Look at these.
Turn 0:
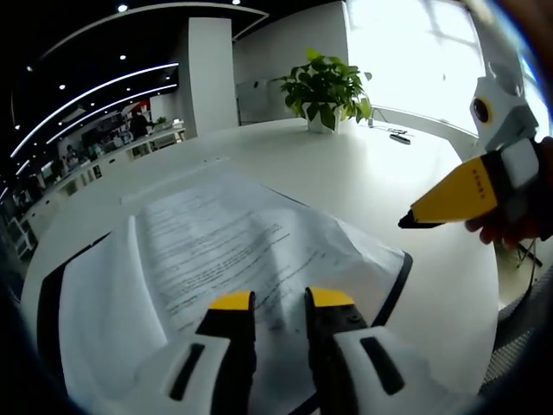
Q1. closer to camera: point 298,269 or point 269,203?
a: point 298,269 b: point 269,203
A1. a

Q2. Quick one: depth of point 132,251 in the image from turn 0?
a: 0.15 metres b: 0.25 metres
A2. a

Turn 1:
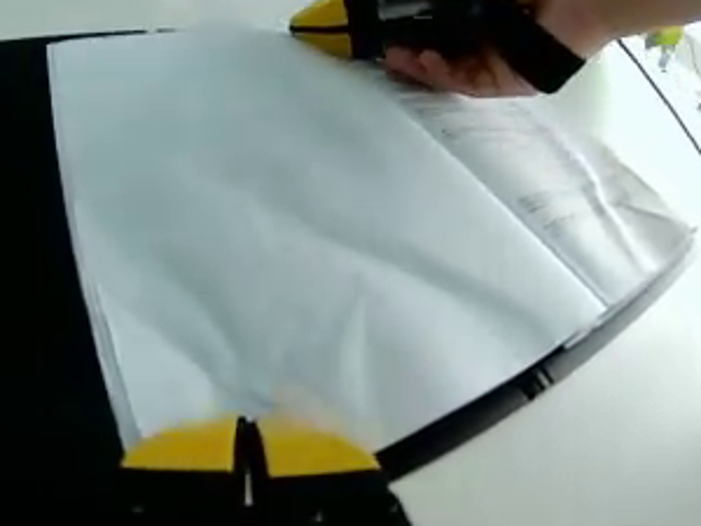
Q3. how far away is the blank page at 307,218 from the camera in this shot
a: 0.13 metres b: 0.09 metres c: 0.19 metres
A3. c

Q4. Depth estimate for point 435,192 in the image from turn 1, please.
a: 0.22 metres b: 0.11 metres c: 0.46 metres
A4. a

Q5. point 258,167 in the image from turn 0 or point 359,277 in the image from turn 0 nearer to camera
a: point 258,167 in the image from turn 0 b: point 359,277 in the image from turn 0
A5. b

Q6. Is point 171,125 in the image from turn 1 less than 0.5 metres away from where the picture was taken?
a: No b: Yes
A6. b

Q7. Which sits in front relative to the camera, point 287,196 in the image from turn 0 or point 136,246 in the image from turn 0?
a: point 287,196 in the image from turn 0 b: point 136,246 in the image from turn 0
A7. b

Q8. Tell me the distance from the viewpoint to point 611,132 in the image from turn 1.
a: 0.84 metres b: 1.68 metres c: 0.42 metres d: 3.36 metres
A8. c

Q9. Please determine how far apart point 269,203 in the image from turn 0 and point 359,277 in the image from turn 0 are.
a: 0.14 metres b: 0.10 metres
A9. a

